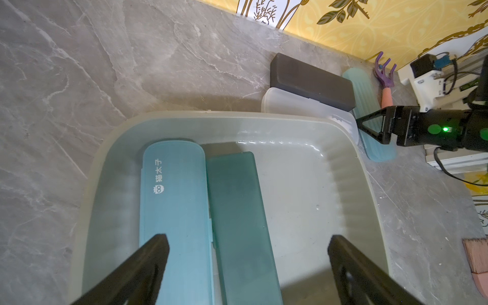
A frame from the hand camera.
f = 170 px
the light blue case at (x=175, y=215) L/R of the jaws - Left.
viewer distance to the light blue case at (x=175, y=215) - 20 cm.
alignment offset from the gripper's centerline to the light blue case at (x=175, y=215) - Left 8 cm; down 7 cm.
